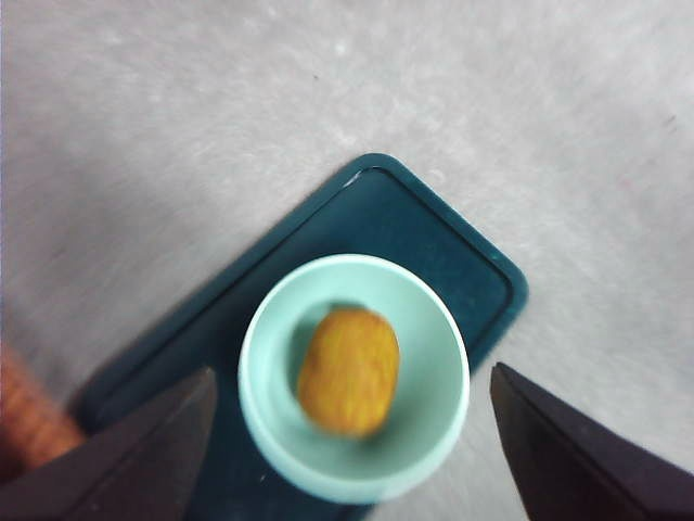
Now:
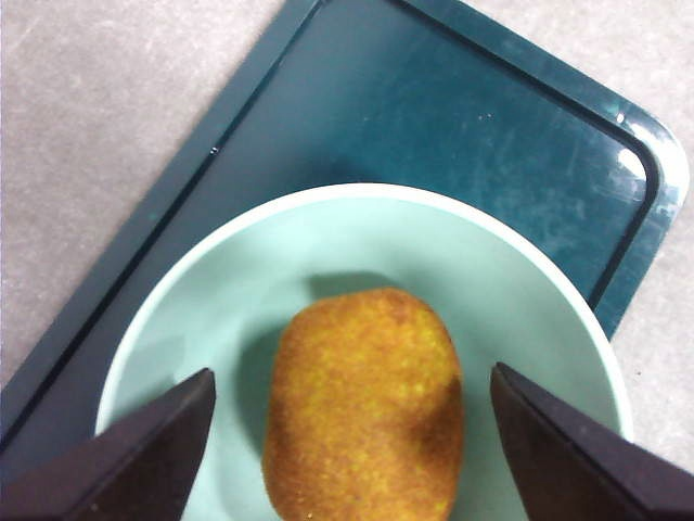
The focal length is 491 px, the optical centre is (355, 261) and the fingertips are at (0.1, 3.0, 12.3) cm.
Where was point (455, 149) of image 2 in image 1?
[414, 258]
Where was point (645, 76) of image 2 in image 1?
[516, 245]
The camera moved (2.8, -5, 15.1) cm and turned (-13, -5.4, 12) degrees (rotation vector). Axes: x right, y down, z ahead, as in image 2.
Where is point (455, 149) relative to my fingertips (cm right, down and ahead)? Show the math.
Same point in image 1: (414, 258)
Lens distortion: small, but there's too little parallax to triangulate reliably
Estimated depth ≈ 18.4 cm
Right of the camera = (x − centre x) × depth / focal length = (455 − 355) × 18.4 / 491 = 3.7 cm
Down from the camera = (y − centre y) × depth / focal length = (149 − 261) × 18.4 / 491 = -4.2 cm
Offset = (right, down, depth) − fingertips = (3.7, -4.2, 18.4) − (0.1, 3.0, 12.3) = (3.6, -7.2, 6.1) cm
Between the fingers? no
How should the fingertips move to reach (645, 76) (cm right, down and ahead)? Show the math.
Same point in image 1: (516, 245)
Lens distortion: small
Corrected for the turn = (516, 245) rotated by (13, 5.4, -12) degrees = (557, 87)
Disparity in x = 557 − 645 = -88 px
Pixels from centre = 557 − 355 = 202 px
Depth = (focal length × move right − pixels from centre × move ahead) / disparity = (491 × 2.8 − 202 × 15.1) / (-88) = (1374.8 − 3050.2) / (-88) = -1675.4 / (-88) = 19.0 cm
Right of the camera = (x − centre x) × depth / focal length = (645 − 355) × 19.0 / 491 = 11.2 cm
Down from the camera = (y − centre y) × depth / focal length = (76 − 261) × 19.0 / 491 = -7.2 cm
Offset = (right, down, depth) − fingertips = (11.2, -7.2, 19.0) − (0.1, 3.0, 12.3) = (11.1, -10.2, 6.7) cm
Between the fingers? no
